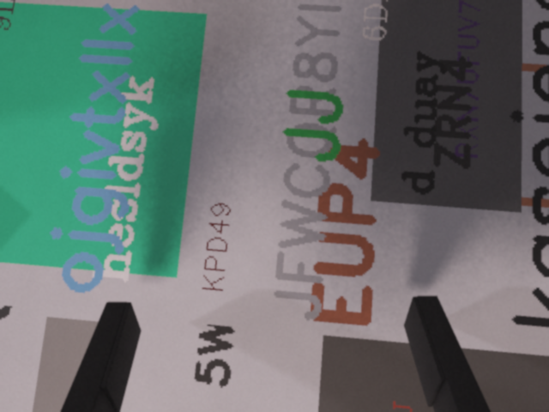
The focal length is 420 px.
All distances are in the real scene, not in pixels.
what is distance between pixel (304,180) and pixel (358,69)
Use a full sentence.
The actual distance between pixel (304,180) and pixel (358,69) is close to 1.8 in.
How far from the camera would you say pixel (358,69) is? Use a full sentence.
In this image, the depth of pixel (358,69) is roughly 5.9 in.
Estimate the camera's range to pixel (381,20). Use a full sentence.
Pixel (381,20) lies at roughly 6.0 in from the camera.
